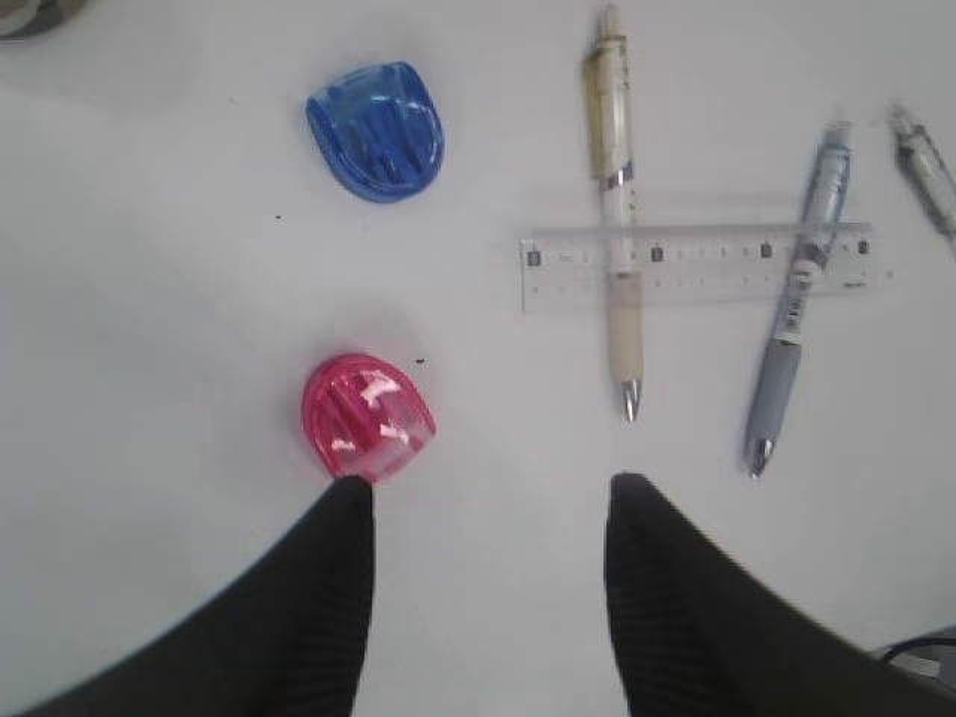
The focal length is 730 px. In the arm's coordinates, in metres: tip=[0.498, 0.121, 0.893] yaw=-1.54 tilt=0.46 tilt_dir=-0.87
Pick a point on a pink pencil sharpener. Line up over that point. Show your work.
Pink pencil sharpener: at (369, 417)
Spot straight below the gripper: (354, 406)
Error right in the image ≈ 0.005 m
Error up in the image ≈ -0.003 m
Image right, in the arm's axes = (cos(yaw), sin(yaw)) = (cos(-1.54), sin(-1.54)) = (0.031, -1.000)
Image up, in the arm's axes = (-sin(yaw), cos(yaw)) = (1.000, 0.031)
Move = error right × image right + error up × image up = 0.005 × (0.031, -1.000) + (-0.003) × (1.000, 0.031) = (-0.003, -0.005) m
New position = tip + move = (0.498, 0.121) + (-0.003, -0.005) = (0.495, 0.116) m
Distance to move = √((-0.003)² + (-0.005)²) = 0.006 m
Already lined up (within 0.02 m)? 0.006 < 0.02, so yes
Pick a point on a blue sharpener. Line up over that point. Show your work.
Blue sharpener: at (377, 130)
Spot straight below the gripper: (354, 406)
Error right in the image ≈ 0.009 m
Error up in the image ≈ 0.085 m
Image right, in the arm's axes = (cos(yaw), sin(yaw)) = (cos(-1.54), sin(-1.54)) = (0.031, -1.000)
Image up, in the arm's axes = (-sin(yaw), cos(yaw)) = (1.000, 0.031)
Move = error right × image right + error up × image up = 0.009 × (0.031, -1.000) + 0.085 × (1.000, 0.031) = (0.085, -0.006) m
New position = tip + move = (0.498, 0.121) + (0.085, -0.006) = (0.583, 0.115) m
Distance to move = √(0.085² + (-0.006)²) = 0.085 m
Already lined up (within 0.02 m)? 0.085 ≥ 0.02, so no
